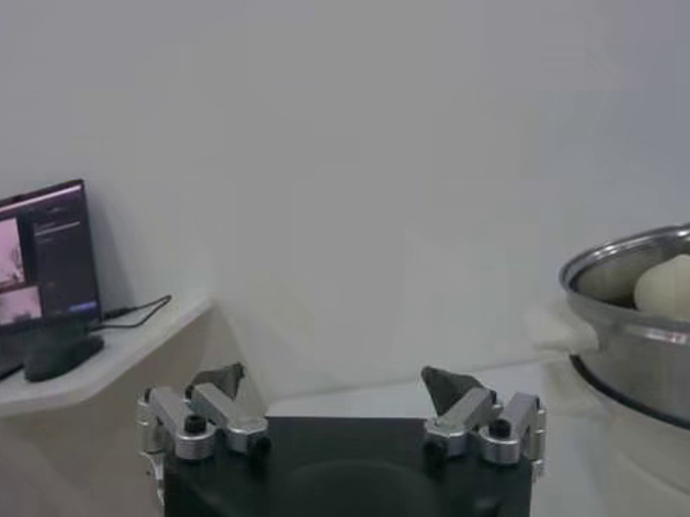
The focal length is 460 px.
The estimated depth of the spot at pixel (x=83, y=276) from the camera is 790 millimeters.
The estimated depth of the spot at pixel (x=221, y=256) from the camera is 793 millimeters.
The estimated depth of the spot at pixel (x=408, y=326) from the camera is 764 millimeters.
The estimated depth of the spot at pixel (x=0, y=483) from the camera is 965 millimeters.
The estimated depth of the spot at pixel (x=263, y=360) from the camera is 814 millimeters.
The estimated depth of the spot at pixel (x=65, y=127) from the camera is 799 millimeters.
